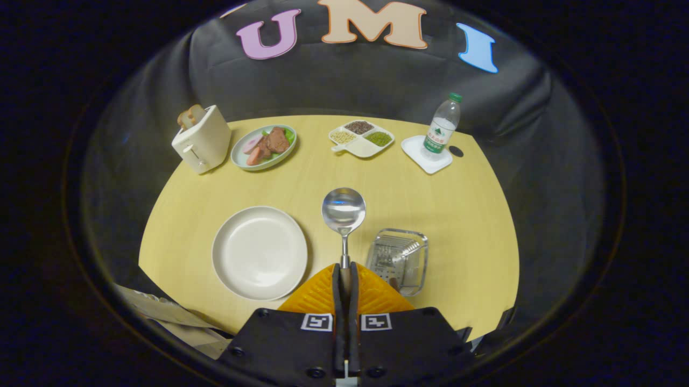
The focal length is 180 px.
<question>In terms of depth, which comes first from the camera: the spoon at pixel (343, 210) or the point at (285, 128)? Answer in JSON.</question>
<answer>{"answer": "spoon at pixel (343, 210)"}</answer>
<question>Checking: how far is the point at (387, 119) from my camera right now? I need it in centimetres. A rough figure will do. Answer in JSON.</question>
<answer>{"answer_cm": 60}</answer>
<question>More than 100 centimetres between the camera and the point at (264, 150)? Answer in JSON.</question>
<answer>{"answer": false}</answer>
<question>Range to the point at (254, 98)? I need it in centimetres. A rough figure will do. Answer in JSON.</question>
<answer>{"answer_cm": 58}</answer>
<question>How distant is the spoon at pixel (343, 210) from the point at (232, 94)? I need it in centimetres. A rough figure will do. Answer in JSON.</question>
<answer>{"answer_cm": 88}</answer>
